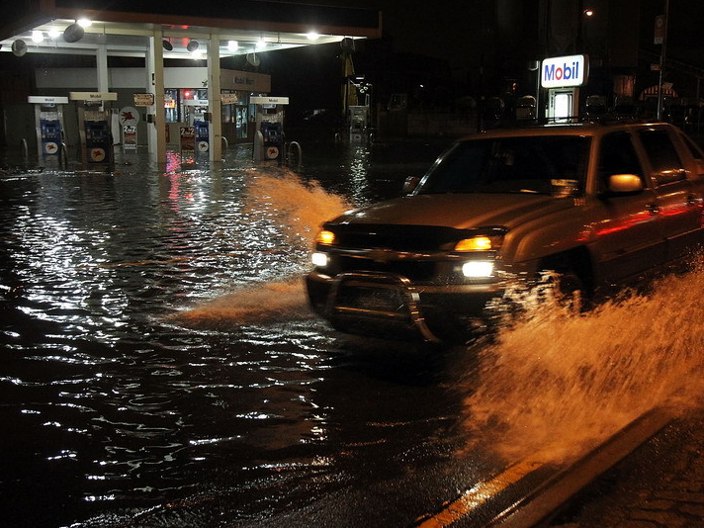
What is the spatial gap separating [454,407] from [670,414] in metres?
1.28

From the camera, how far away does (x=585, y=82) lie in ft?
65.3

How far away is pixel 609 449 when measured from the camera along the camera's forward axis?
172 inches

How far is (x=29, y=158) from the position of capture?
31.6 meters

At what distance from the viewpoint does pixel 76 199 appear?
17767 mm

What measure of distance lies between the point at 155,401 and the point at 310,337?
1.75m

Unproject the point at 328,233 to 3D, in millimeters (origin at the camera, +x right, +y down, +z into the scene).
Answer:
(-177, -231, 6439)

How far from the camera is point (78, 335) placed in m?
7.19

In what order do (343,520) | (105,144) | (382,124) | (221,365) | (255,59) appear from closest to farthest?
(343,520) < (221,365) < (105,144) < (255,59) < (382,124)

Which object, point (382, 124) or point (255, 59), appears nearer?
point (255, 59)

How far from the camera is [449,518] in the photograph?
3732 mm

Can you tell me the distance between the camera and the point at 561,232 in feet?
19.7

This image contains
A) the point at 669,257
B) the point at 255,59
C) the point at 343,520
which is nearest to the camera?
the point at 343,520

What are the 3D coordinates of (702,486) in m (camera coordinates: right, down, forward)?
(1.64, 1.04, 3.89)

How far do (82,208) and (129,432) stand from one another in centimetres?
1201

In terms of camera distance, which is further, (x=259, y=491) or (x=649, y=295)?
(x=649, y=295)

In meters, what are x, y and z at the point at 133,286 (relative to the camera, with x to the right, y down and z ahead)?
(-2.33, 0.24, 9.09)

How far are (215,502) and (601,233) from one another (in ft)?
12.3

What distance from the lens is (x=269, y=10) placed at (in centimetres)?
2673

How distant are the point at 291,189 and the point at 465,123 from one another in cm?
3542

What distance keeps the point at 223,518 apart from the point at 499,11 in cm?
6981

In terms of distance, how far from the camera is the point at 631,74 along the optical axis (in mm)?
67031
